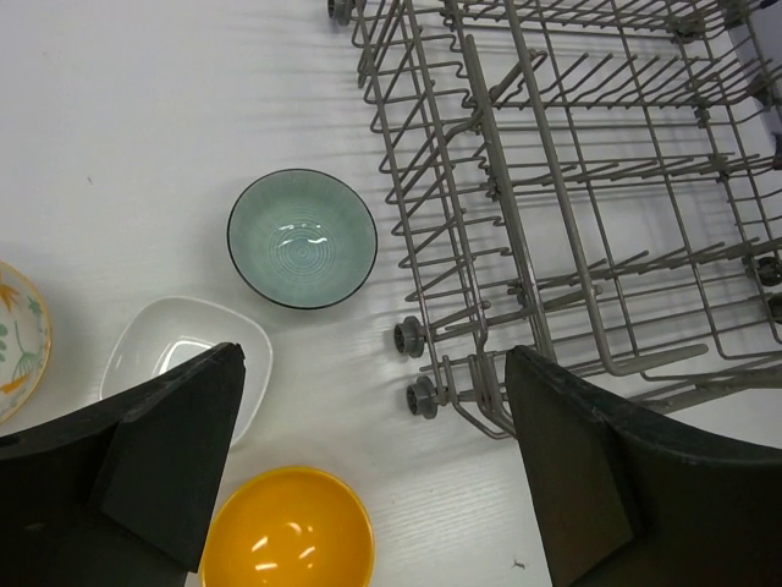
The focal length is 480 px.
### Which is positioned farther from the gripper's fingertips, the orange-yellow bowl at (295,526) or the flower-patterned bowl at (26,324)?
The flower-patterned bowl.

### Keeping the flower-patterned bowl at (26,324) where it is, which way must the teal bowl at (302,232) be moved to reach it, right or left?
Left.

### Does a forward move of 30 cm take the gripper's fingertips past the teal bowl at (302,232)? Yes or no?
Yes.

### If you start at the teal bowl at (302,232) and move toward the flower-patterned bowl at (26,324) in the picture, do you go down or up?
Down.

